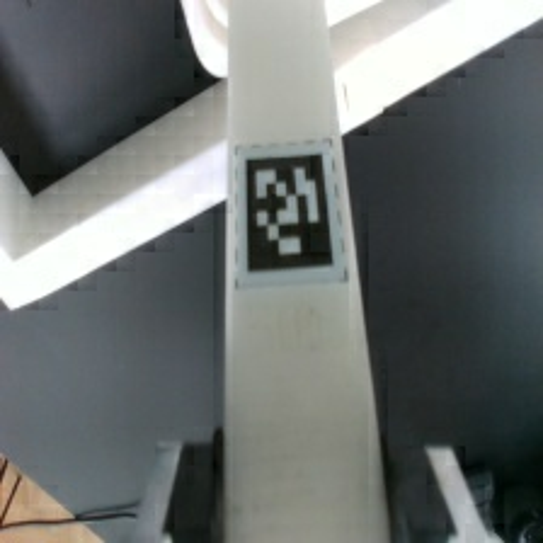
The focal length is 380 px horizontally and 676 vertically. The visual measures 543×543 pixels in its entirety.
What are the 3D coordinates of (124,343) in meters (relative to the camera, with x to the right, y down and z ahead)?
(-0.120, 0.034, 0.305)

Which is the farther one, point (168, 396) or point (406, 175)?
point (168, 396)

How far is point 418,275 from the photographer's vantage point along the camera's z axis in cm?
28.7

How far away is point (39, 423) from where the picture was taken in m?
0.351

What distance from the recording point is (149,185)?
0.197 metres

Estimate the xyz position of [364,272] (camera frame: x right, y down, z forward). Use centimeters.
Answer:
(6.6, 0.2, 28.4)

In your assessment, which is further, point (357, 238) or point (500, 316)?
point (500, 316)

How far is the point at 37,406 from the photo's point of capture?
33.8cm

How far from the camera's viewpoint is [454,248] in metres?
0.277

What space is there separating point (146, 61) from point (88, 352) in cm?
16.9

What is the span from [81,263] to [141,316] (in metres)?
0.078

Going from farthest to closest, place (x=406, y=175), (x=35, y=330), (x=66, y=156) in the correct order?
(x=35, y=330) > (x=406, y=175) > (x=66, y=156)

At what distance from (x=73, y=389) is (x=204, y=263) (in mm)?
149

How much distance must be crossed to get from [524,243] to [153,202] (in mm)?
256

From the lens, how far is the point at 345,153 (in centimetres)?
23.5

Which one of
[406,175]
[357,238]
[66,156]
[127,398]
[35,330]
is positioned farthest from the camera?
[127,398]

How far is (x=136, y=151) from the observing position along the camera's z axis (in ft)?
0.696

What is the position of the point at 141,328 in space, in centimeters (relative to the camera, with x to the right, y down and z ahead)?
(-10.4, 2.7, 29.9)

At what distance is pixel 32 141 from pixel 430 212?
0.810 ft

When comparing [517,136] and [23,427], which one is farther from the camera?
[23,427]

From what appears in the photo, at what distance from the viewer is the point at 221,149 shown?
19.0 centimetres

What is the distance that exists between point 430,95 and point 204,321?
0.597 ft

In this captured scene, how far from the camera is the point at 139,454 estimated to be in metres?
0.386
